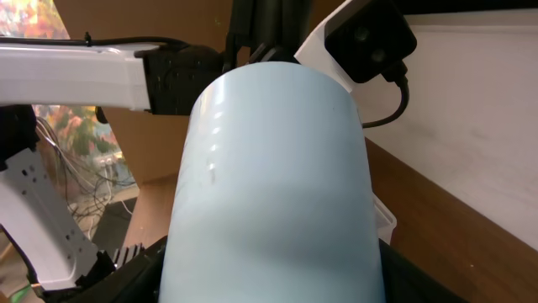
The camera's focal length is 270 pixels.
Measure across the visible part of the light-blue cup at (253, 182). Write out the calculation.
Physical size ≈ 6.1 cm
Edges: (177, 182), (370, 182)
Size in the image = 370 − 177 = 193 px
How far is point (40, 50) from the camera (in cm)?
25.0
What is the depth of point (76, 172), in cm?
222.9
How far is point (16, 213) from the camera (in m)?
0.33
